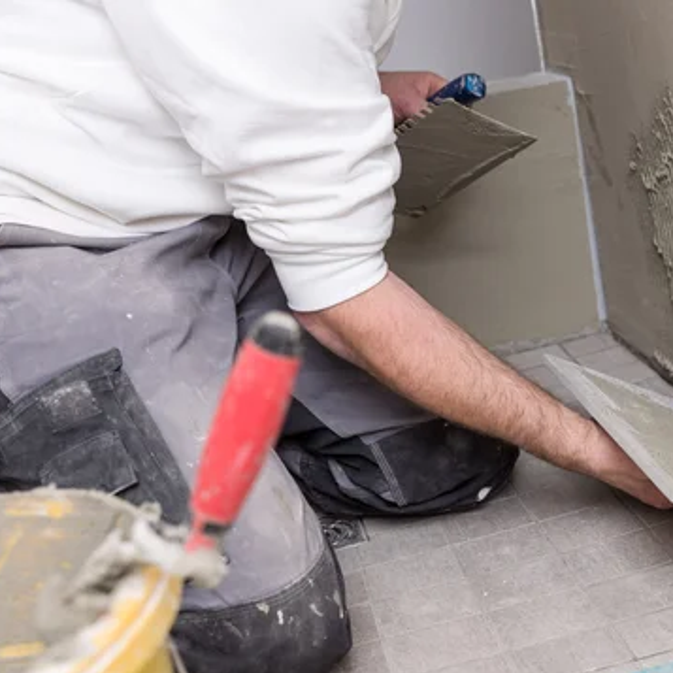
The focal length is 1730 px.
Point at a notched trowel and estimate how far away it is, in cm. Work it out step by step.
Position in the image: (451, 147)
Edge pixels: (396, 200), (487, 115)
Size in pixels = √((487 − 396)² + (200 − 115)²) = 125 px
Real size ≈ 14.3 cm
Distance = focal length × real size / size in pixels = 1730 × 14.3 / 125 = 197.9 cm
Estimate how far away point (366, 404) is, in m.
1.91
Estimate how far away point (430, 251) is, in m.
2.36
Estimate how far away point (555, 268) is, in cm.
244.3
